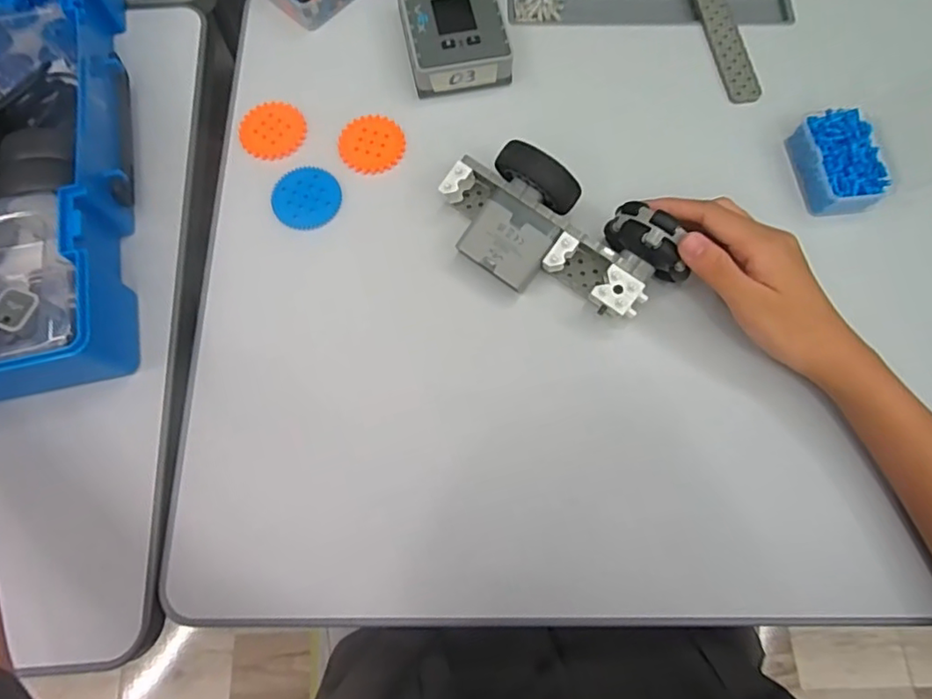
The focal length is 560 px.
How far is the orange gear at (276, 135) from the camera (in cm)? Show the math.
Endpoints: (237, 131), (307, 131)
Real span ~ 5.4 cm
Apparent span = 307 - 237 = 70 px
Distance from the camera = focal length * real span / apparent span = 560 * 5.4 / 70 = 43.2 cm
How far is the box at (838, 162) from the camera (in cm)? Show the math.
Endpoints: (819, 113), (856, 212)
Real span ~ 7.7 cm
Apparent span = sqrt((856 - 819)**2 + (212 - 113)**2) = 106 px
Distance from the camera = focal length * real span / apparent span = 560 * 7.7 / 106 = 40.7 cm
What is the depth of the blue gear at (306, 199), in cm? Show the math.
Endpoints: (270, 198), (342, 198)
Real span ~ 5.4 cm
Apparent span = 342 - 270 = 72 px
Distance from the camera = focal length * real span / apparent span = 560 * 5.4 / 72 = 42.0 cm
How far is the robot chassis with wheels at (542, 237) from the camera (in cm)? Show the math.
Endpoints: (453, 165), (682, 282)
Real span ~ 17.2 cm
Apparent span = sqrt((682 - 453)**2 + (282 - 165)**2) = 257 px
Distance from the camera = focal length * real span / apparent span = 560 * 17.2 / 257 = 37.5 cm
